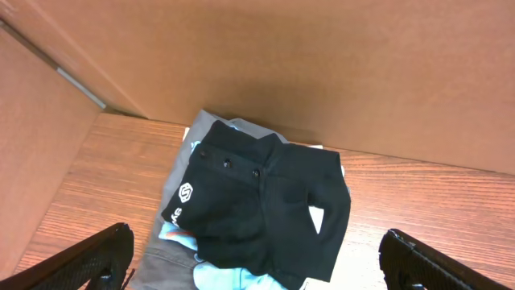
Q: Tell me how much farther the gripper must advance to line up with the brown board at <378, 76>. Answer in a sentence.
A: The forward offset of the brown board at <378, 76> from the gripper's fingertips along the approach axis is 9.1 inches.
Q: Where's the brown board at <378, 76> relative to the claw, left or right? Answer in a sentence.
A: Compared with the jaws, the brown board at <378, 76> is off to the right.
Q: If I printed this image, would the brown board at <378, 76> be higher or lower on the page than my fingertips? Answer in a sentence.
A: The brown board at <378, 76> is higher in the image.
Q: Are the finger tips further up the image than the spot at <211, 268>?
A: Yes.
